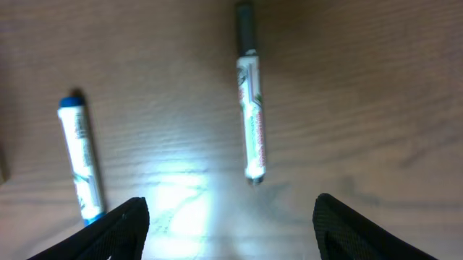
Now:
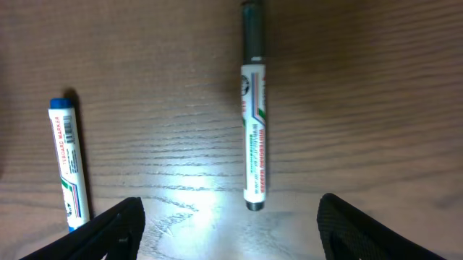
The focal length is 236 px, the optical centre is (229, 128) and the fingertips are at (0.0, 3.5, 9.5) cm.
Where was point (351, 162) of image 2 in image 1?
[334, 135]
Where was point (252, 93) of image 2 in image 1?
[249, 81]
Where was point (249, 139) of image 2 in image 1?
[248, 122]
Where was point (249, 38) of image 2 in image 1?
[243, 34]
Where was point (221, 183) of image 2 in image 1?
[223, 163]
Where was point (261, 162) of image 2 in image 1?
[261, 140]
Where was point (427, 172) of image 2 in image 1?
[393, 139]
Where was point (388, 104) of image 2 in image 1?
[360, 84]
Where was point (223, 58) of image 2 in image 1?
[220, 53]
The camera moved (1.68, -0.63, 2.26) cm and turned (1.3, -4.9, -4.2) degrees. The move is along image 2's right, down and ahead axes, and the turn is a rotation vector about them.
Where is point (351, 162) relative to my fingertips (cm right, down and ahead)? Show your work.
Match in image 1: (334, 135)
Lens distortion: small, but the point shifts too little to triangulate reliably
Depth: about 16.4 cm
Right of the camera = (x - centre x) * depth / focal length = (351 - 229) * 16.4 / 236 = 8.5 cm
Down from the camera = (y - centre y) * depth / focal length = (162 - 128) * 16.4 / 236 = 2.4 cm
Offset = (right, down, depth) - fingertips = (8.5, 2.4, 16.4) - (0.0, 3.5, 9.5) = (8.5, -1.1, 6.9) cm
Is that point where the fingertips would close? no
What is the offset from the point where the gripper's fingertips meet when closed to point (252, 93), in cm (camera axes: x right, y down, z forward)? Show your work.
Match in image 1: (249, 81)
Lens distortion: small
Corrected for the turn = (249, 81) rotated by (-1.3, 4.9, 4.2) degrees = (273, 88)
Disparity in x = 273 - 252 = 21 px
Pixels from centre = 273 - 229 = 44 px
Depth = (focal length * move right - pixels from centre * move ahead) / disparity = (236 * 1.68 - 44 * 2.26) / 21 = (396.48 - 99.44) / 21 = 297.04 / 21 = 14.1 cm
Right of the camera = (x - centre x) * depth / focal length = (252 - 229) * 14.1 / 236 = 1.4 cm
Down from the camera = (y - centre y) * depth / focal length = (93 - 128) * 14.1 / 236 = -2.1 cm
Offset = (right, down, depth) - fingertips = (1.4, -2.1, 14.1) - (0.0, 3.5, 9.5) = (1.4, -5.6, 4.6) cm
Is that point where the fingertips would close? no
